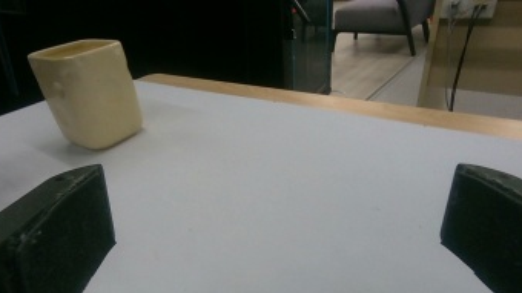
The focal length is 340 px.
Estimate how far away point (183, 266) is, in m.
0.24
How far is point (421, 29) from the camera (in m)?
3.60
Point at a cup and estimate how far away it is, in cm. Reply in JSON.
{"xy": [82, 74], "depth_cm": 35.1}
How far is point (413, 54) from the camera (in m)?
3.11
